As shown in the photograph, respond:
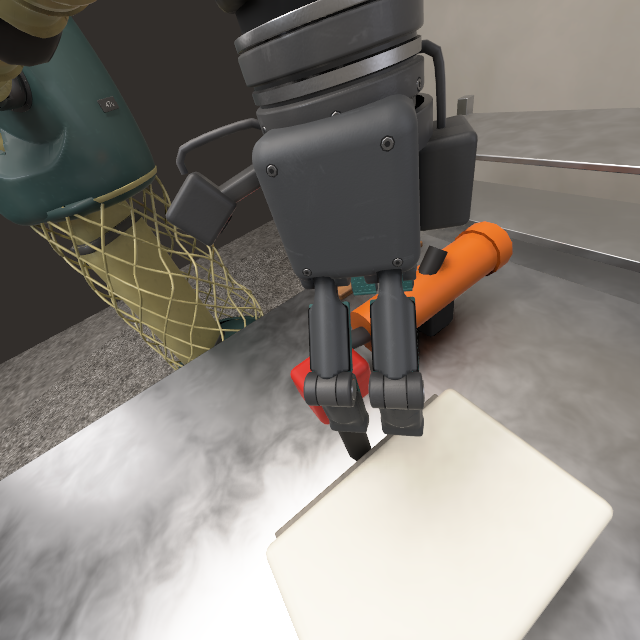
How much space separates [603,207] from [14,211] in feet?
5.018

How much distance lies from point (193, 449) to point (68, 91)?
91.2cm

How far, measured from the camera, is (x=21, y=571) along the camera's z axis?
15.35 inches

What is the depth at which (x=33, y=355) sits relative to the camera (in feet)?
8.113

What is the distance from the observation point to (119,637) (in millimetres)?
314

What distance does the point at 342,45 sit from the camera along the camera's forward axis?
0.079 metres

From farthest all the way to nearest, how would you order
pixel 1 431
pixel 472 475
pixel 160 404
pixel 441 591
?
pixel 1 431
pixel 160 404
pixel 472 475
pixel 441 591

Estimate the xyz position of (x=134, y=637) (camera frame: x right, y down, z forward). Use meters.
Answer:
(-0.201, 0.344, 0.311)

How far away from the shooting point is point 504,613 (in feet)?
0.589

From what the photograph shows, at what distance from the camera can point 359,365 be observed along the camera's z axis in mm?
200

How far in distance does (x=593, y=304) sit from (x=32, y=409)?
2.908 m

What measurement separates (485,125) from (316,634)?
93.5 cm

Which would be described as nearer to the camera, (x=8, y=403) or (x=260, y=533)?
(x=260, y=533)

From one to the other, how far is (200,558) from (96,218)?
112.4cm

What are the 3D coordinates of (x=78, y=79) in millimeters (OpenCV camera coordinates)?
(-605, -603, 719)

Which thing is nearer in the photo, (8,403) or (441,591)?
(441,591)

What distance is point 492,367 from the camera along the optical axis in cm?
42.5

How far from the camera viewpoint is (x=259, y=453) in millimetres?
422

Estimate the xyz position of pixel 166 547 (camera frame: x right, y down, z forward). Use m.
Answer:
(-0.195, 0.290, 0.365)

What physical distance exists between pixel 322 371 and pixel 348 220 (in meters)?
0.065

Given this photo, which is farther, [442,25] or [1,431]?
[1,431]

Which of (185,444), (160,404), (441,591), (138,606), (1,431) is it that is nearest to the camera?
(441,591)

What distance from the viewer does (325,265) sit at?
0.120 metres
